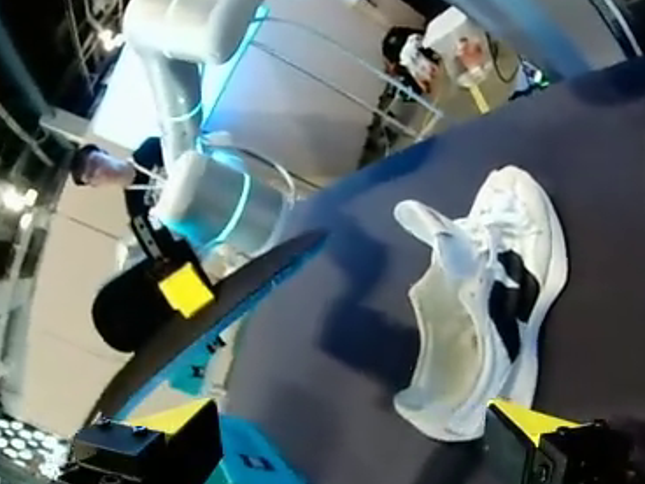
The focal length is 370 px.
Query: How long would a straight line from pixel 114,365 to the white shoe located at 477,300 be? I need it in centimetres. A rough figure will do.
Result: roughly 257 cm
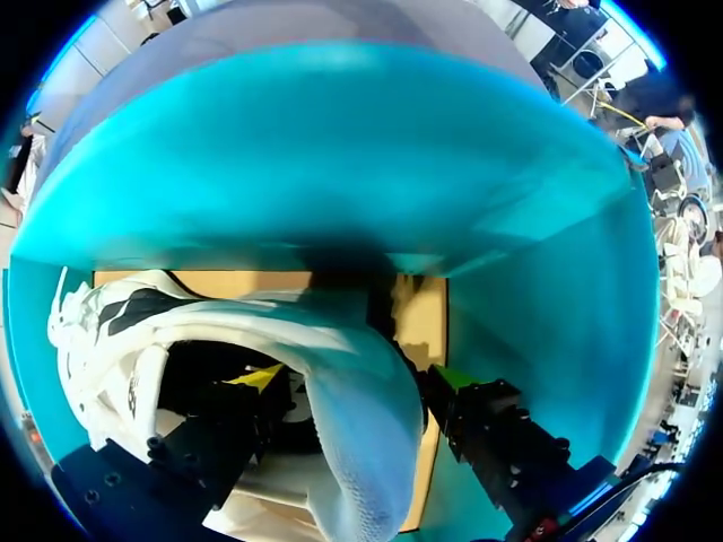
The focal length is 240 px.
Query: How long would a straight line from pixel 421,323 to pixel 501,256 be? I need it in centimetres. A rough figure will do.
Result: roughly 7 cm
